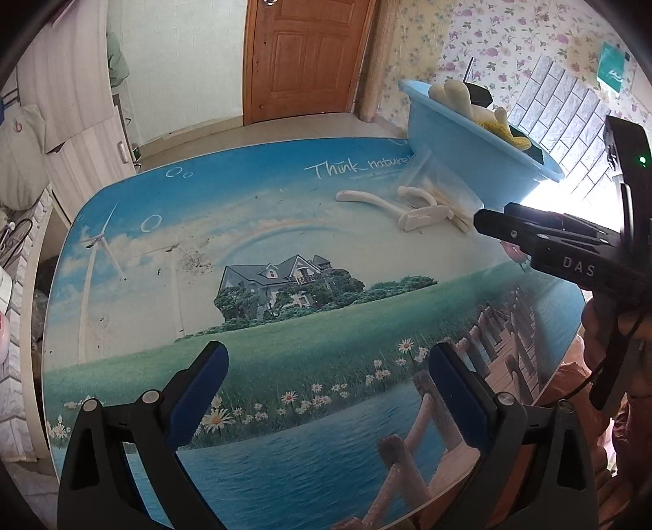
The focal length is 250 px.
**ok so the spot at pixel (141, 347) and the spot at pixel (463, 98), which one is further away from the camera in this shot**
spot at pixel (463, 98)

**ok so the spot at pixel (346, 115) and the spot at pixel (161, 177), which one is further away from the camera in this shot**
spot at pixel (346, 115)

**ok so the spot at pixel (223, 146) and the spot at pixel (284, 376), which one is further away from the camera in this shot**
spot at pixel (223, 146)

**Checking: how far is the spot at pixel (305, 199) from my camera right now? I need it in millimetres.**
209

